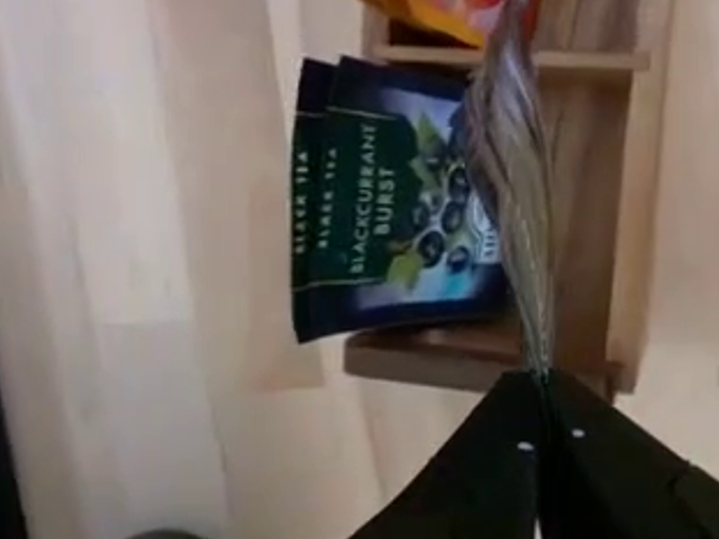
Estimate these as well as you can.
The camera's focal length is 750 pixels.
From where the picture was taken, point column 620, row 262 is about 17.5 cm away.
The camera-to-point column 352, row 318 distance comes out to 16.1 cm.
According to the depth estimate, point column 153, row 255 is 28.7 cm from the camera.
